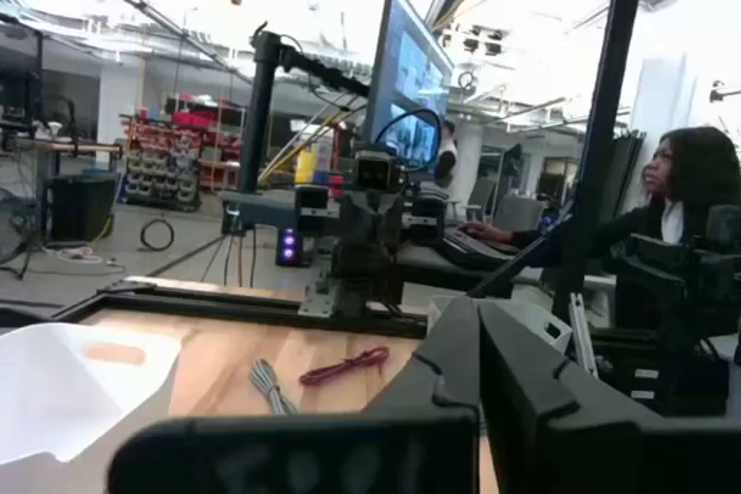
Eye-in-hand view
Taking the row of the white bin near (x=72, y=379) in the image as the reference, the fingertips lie above it.
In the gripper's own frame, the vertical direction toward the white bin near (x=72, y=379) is down.
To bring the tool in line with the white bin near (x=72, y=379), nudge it left.
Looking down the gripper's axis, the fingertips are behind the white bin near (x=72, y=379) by 23 centimetres.
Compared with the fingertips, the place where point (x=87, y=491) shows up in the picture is lower.
